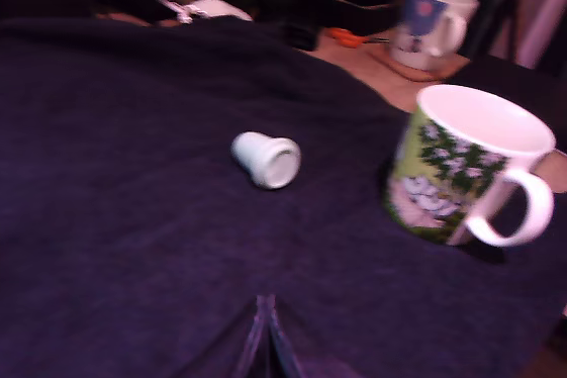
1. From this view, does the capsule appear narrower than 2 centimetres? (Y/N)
N
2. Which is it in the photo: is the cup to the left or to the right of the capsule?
Right
